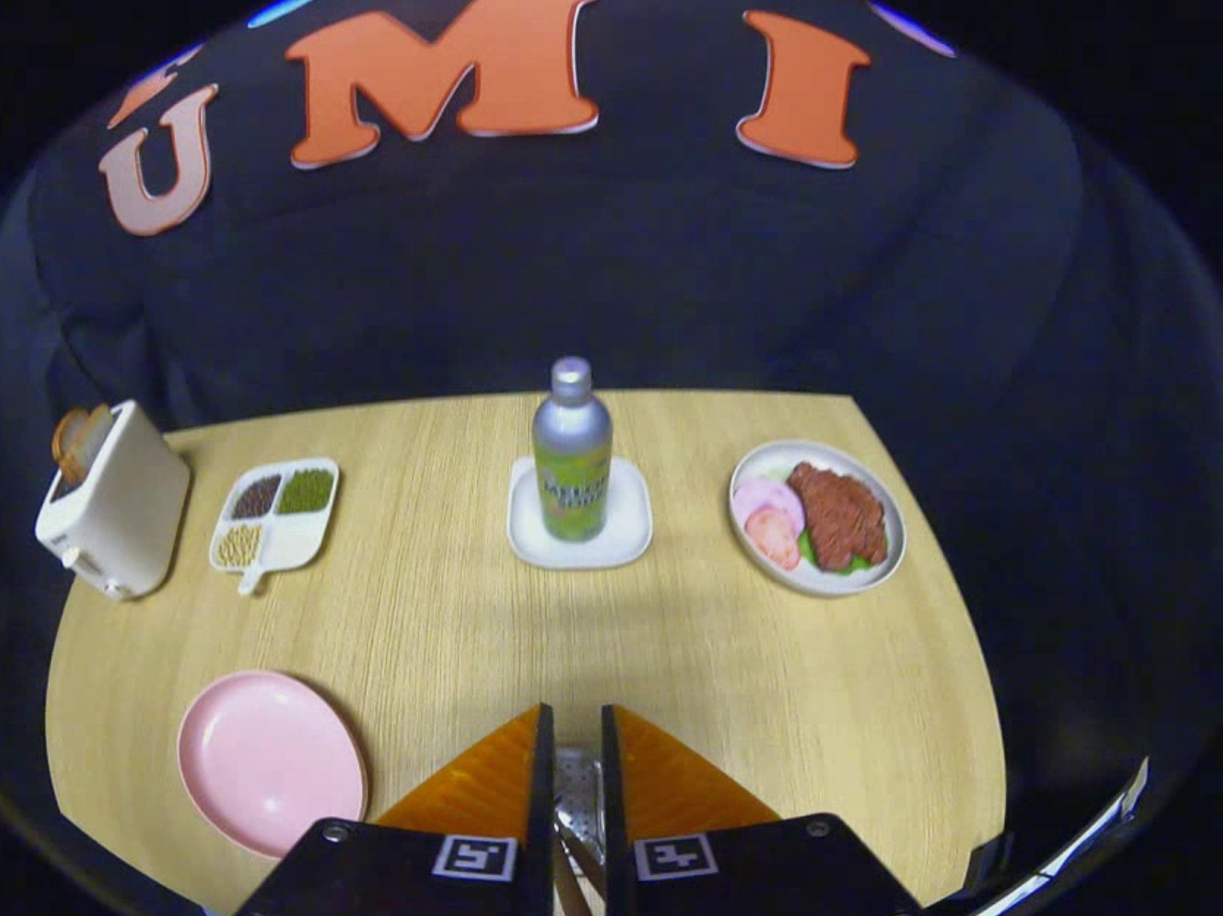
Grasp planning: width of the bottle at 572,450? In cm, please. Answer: 5.8
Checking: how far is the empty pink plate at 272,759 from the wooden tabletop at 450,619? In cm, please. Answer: 22.9
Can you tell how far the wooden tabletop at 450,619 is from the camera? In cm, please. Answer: 40.0
